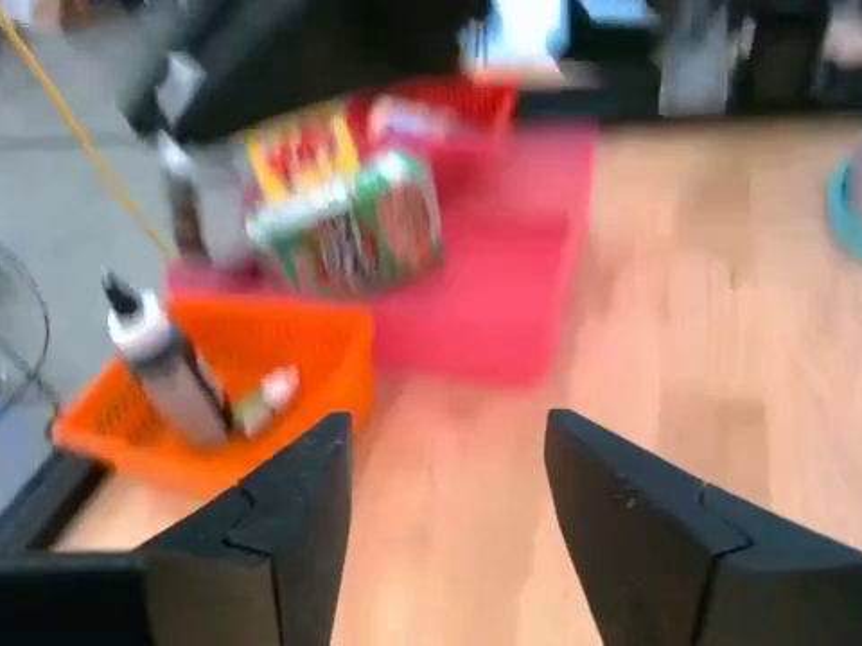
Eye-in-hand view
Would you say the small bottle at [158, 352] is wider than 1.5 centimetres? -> yes
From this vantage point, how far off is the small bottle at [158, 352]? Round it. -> 30 centimetres
